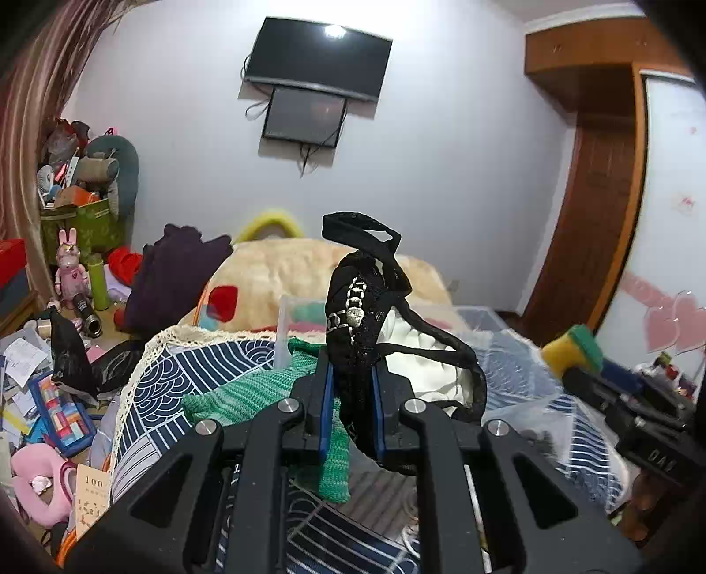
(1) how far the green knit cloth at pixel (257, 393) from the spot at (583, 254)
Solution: About 232.6 centimeters
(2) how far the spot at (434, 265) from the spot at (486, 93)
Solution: About 129.9 centimeters
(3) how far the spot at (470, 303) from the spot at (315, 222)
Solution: About 136.8 centimeters
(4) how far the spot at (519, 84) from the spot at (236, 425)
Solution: About 236.7 centimeters
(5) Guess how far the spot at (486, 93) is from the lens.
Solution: About 133.2 centimeters
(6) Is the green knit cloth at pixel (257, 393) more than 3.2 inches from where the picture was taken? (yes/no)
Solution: Yes
